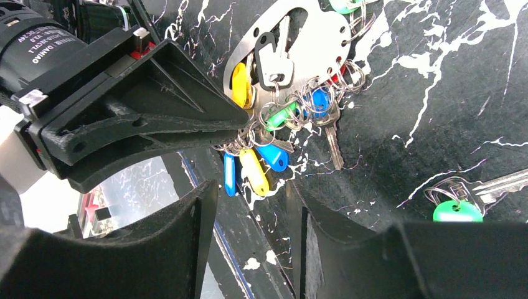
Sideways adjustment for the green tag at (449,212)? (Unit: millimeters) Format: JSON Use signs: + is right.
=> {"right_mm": 108}
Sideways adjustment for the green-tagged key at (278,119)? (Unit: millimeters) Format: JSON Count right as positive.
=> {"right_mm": 19}
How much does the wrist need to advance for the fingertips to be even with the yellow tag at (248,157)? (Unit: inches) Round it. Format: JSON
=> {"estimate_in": 3}
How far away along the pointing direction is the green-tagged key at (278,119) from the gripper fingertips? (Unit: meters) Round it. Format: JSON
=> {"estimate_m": 0.07}
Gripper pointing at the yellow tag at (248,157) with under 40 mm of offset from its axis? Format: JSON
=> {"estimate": false}
